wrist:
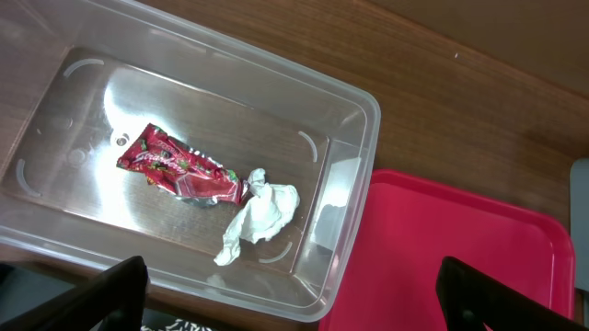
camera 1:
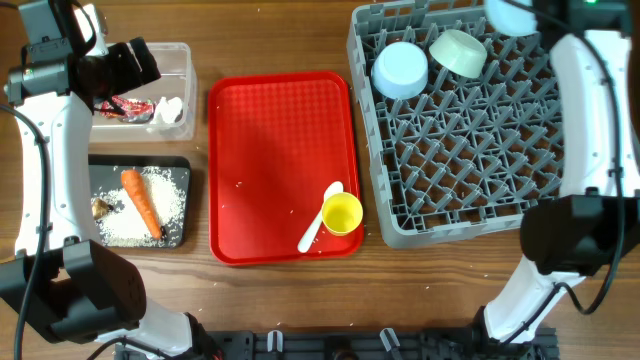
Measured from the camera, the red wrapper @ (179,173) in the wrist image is 285 mm away.
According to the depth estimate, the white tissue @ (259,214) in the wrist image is 279 mm from the camera.
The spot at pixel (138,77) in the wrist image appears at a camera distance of 311 mm.
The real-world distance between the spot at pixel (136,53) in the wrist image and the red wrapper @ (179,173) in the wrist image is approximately 125 mm.
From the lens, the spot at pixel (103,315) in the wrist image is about 74 mm away.
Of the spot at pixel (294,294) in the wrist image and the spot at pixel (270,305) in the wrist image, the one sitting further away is the spot at pixel (294,294) in the wrist image.
